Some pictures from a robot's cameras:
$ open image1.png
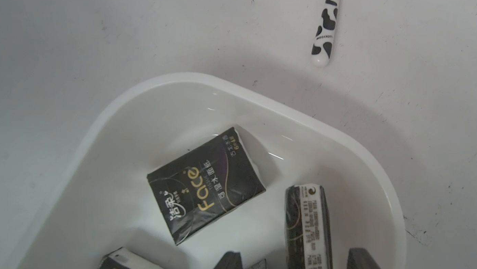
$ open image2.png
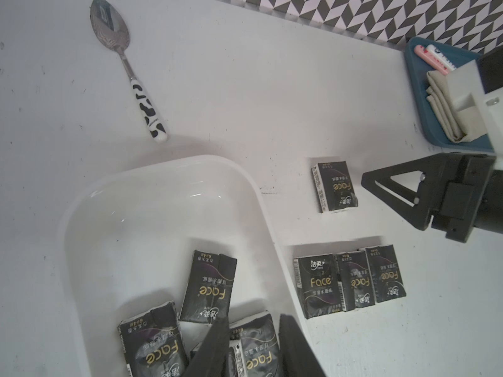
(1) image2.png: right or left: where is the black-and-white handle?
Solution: Left
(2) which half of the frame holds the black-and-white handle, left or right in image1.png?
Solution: Right
